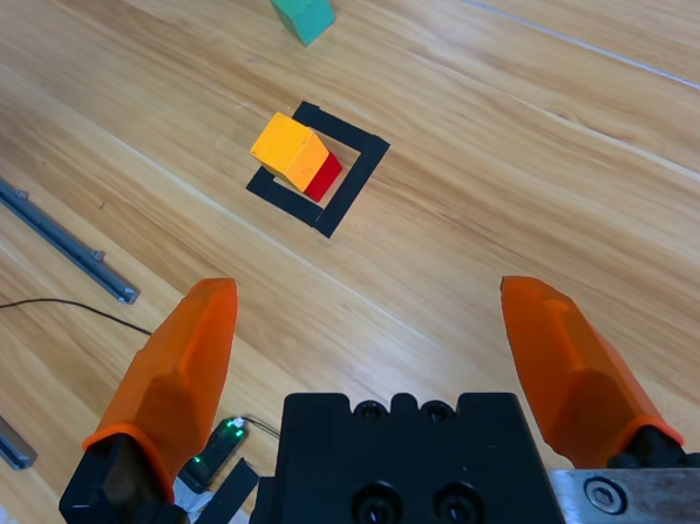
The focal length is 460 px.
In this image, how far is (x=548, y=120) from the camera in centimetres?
38.7

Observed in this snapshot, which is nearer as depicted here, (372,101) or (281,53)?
(372,101)

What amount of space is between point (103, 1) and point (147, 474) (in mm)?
630

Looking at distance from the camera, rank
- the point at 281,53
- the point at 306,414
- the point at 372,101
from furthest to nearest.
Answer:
the point at 281,53, the point at 372,101, the point at 306,414

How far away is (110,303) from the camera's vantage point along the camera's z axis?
0.458 metres

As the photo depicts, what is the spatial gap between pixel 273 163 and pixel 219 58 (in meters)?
0.210

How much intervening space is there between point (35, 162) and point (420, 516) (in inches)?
23.85

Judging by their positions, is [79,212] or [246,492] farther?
[79,212]

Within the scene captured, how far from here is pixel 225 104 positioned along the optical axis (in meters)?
0.473

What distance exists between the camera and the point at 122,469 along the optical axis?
83 millimetres

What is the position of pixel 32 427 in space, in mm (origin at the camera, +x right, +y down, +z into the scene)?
(-318, 165, 453)

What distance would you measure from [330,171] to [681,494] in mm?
361

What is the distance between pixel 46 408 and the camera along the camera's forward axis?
0.453 metres

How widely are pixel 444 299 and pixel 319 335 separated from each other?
0.112m

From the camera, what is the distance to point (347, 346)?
0.391 metres

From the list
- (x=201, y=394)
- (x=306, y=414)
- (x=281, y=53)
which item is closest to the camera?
(x=306, y=414)

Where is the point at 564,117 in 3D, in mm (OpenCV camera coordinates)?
(180, -121, 384)

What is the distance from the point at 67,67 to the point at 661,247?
0.642 m

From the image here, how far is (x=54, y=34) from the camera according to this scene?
21.90 inches

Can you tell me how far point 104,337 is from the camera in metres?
0.453

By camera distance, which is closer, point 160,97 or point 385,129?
point 385,129

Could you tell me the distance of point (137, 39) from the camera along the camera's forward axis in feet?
1.711

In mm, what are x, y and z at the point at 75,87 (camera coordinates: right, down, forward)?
(-318, -202, 530)
